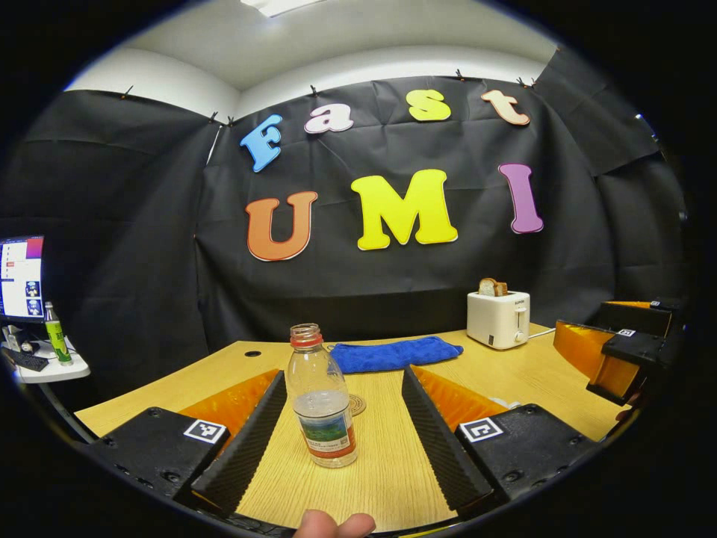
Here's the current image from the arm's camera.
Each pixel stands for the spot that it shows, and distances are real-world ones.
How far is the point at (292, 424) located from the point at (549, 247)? 95.2 centimetres
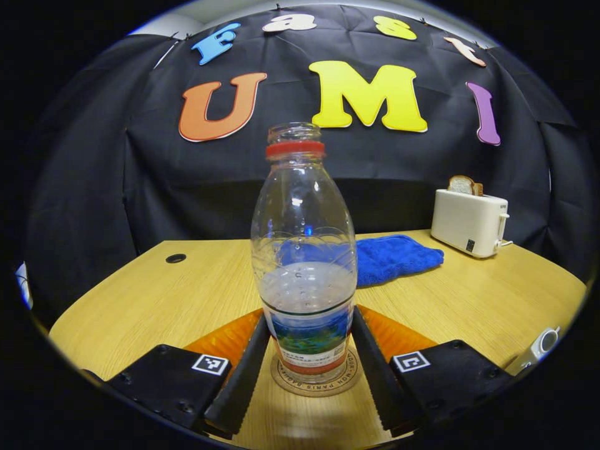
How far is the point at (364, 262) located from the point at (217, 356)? 27.6 centimetres
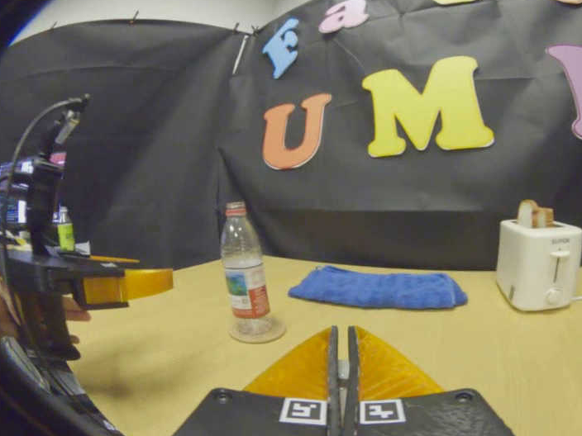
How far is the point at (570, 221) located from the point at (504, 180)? 22.2 centimetres
